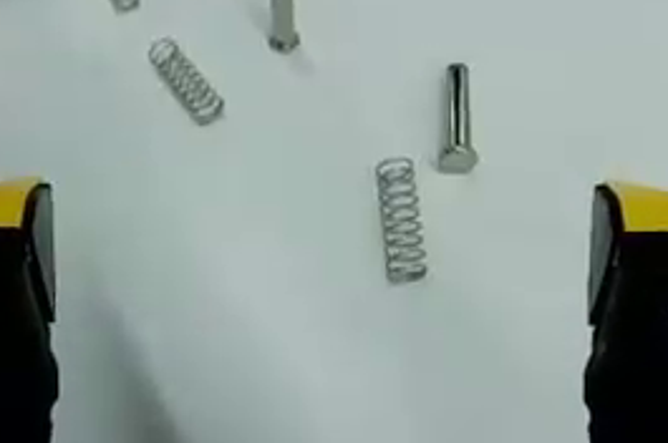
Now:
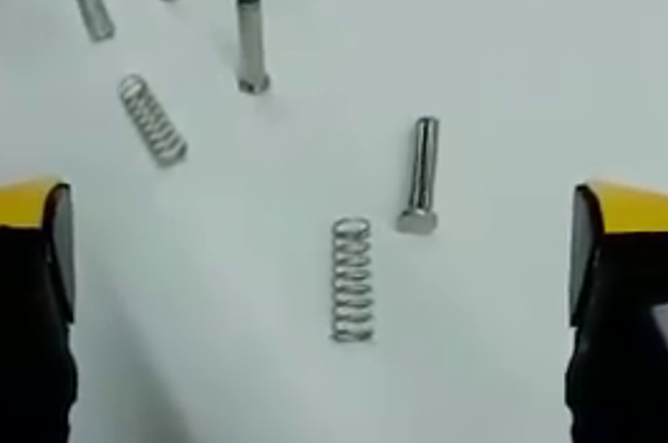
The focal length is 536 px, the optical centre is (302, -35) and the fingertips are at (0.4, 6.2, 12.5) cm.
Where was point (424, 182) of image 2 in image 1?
[461, 124]
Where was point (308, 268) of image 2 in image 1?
[350, 213]
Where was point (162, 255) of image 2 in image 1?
[204, 210]
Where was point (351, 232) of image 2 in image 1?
[394, 173]
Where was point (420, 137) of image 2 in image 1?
[452, 82]
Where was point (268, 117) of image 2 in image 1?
[300, 72]
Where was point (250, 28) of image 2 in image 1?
out of view
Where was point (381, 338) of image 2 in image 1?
[432, 275]
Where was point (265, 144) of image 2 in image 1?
[299, 99]
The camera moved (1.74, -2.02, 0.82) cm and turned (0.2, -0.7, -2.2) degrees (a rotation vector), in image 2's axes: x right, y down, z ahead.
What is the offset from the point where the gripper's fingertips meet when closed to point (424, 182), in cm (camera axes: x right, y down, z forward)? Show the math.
Match in image 1: (461, 124)
Lens distortion: too large to triangulate
Depth by eye ≈ 21.7 cm
Right of the camera ≈ 5.4 cm
Down from the camera ≈ 9.5 cm
From the fingertips = (right, down, depth) − fingertips = (5.4, 9.5, 21.7) − (0.4, 6.2, 12.5) = (5.0, 3.3, 9.2) cm
Between the fingers? no
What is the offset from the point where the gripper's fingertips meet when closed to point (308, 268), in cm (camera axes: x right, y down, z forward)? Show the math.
Match in image 1: (350, 213)
Lens distortion: too large to triangulate
Depth by eye ≈ 19.0 cm
Right of the camera ≈ 0.3 cm
Down from the camera ≈ 12.2 cm
From the fingertips = (right, down, depth) − fingertips = (0.3, 12.2, 19.0) − (0.4, 6.2, 12.5) = (-0.1, 6.0, 6.5) cm
Between the fingers? no
